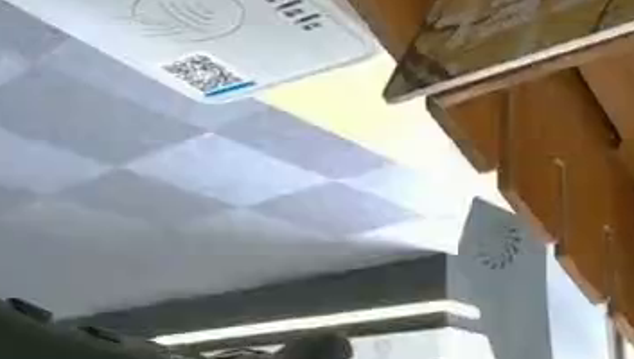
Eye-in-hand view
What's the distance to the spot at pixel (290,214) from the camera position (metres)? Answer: 2.90 metres.
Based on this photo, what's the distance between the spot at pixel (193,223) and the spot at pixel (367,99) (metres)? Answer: 2.72 metres.
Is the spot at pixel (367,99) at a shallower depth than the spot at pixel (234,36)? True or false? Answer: False.
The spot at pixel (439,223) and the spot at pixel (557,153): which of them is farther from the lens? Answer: The spot at pixel (439,223).
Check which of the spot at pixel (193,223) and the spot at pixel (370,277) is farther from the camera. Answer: The spot at pixel (370,277).
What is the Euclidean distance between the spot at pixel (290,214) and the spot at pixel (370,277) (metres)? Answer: 0.80 metres.
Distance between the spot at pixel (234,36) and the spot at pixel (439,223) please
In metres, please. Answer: 2.78 metres.
